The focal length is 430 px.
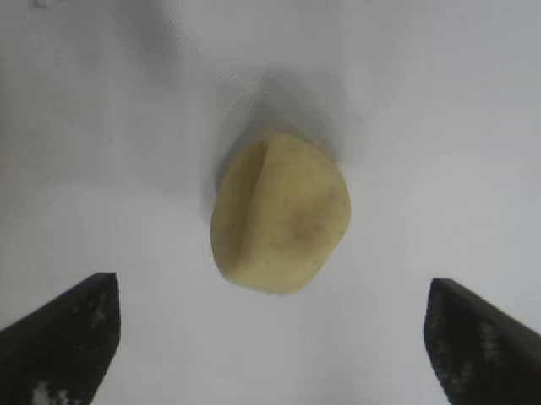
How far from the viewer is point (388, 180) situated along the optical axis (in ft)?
0.62

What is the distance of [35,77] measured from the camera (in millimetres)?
188

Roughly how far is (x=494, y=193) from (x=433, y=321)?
0.308ft

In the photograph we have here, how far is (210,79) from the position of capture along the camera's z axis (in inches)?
7.22

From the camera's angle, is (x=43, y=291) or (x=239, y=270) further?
(x=43, y=291)

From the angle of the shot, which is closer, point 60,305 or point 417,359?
point 60,305

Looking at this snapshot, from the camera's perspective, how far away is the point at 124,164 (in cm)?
19.6

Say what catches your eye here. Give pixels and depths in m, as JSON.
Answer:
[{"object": "pastry", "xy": [281, 212], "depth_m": 0.162}]

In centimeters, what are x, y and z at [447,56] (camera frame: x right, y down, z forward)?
(7.0, -5.5, 17.5)

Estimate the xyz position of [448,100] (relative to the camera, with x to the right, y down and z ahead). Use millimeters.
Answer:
(72, -38, 179)

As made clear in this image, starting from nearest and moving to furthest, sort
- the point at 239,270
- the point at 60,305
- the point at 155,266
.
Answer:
the point at 60,305 < the point at 239,270 < the point at 155,266

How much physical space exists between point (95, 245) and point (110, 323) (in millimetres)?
102

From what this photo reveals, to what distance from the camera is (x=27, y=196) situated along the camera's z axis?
7.97 inches

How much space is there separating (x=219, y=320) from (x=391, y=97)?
131 mm

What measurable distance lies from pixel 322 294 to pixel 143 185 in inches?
3.85

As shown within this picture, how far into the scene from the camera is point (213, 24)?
0.18 meters

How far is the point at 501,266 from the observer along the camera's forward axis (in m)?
0.20

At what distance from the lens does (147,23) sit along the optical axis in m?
0.18
